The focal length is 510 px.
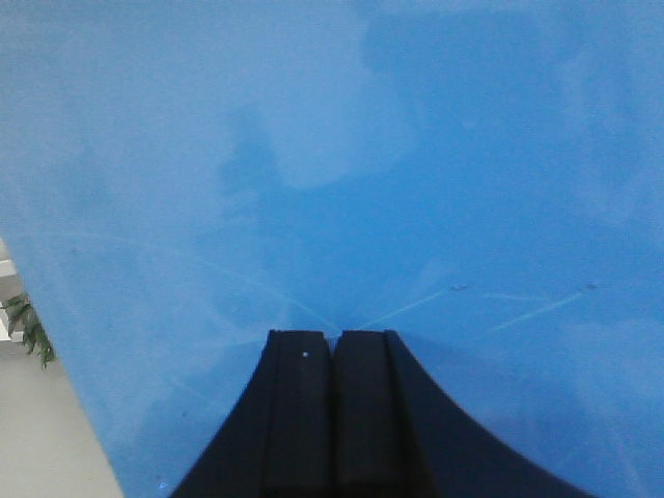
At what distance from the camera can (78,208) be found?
0.128m

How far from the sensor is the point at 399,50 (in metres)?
0.114

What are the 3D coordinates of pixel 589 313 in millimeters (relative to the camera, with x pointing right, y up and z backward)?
(62, -19, -124)

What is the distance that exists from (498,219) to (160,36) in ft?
0.289

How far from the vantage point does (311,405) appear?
3.44 inches

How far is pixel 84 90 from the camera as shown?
12.1 cm

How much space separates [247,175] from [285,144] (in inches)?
0.47

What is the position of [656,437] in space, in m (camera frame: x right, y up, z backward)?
(0.080, -0.050, -0.128)

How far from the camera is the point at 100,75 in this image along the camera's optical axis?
0.393 ft

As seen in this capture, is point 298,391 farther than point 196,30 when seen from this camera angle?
No

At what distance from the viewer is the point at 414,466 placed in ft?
0.235

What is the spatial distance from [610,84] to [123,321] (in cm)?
12.9

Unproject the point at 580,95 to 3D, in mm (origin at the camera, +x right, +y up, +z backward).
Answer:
(55, 30, -114)

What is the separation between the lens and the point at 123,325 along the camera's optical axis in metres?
0.134

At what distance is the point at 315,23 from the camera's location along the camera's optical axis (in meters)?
0.114

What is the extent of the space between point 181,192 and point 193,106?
0.021 m

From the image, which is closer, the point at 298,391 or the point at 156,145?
the point at 298,391

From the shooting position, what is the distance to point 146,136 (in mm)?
123

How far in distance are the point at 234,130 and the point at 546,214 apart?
0.075 meters

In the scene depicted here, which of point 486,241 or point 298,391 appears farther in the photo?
point 486,241

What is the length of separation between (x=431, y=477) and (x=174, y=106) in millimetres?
96
